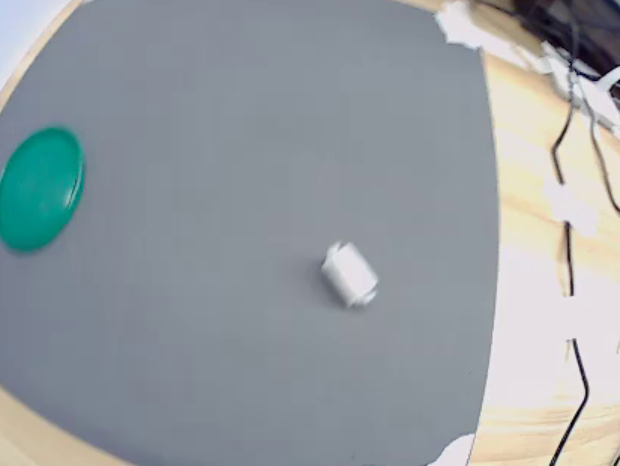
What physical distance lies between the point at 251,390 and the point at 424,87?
22.1 cm

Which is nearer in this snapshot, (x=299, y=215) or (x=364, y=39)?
(x=299, y=215)

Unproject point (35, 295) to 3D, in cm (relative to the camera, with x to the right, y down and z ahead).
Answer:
(-15.9, 3.4, 18.5)

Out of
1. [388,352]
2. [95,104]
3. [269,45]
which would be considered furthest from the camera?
[269,45]

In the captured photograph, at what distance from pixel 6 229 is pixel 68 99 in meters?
0.103

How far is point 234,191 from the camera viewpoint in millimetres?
223

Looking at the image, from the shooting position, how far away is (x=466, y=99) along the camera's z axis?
0.274 m

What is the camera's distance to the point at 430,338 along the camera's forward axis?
210 mm

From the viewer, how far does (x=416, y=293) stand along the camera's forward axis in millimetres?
217

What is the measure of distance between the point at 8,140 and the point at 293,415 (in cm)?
27.5

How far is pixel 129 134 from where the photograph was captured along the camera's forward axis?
0.227 meters

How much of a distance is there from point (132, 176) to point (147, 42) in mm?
119

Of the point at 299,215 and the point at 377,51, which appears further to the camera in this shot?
the point at 377,51

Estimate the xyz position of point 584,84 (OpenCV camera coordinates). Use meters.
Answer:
(0.277, -0.156, 0.301)

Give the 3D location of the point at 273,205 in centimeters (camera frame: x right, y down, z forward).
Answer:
(-1.9, -1.4, 22.3)

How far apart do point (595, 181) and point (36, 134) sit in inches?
17.15

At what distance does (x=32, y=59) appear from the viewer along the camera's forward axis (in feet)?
0.801

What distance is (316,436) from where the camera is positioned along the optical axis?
18.6cm

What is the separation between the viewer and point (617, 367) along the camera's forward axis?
22.0cm

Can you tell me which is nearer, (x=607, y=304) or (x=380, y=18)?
(x=607, y=304)

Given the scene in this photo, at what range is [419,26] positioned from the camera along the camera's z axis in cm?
29.9

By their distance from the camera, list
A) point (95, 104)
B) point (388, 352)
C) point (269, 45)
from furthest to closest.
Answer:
point (269, 45)
point (95, 104)
point (388, 352)

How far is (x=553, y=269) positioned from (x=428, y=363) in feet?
0.370
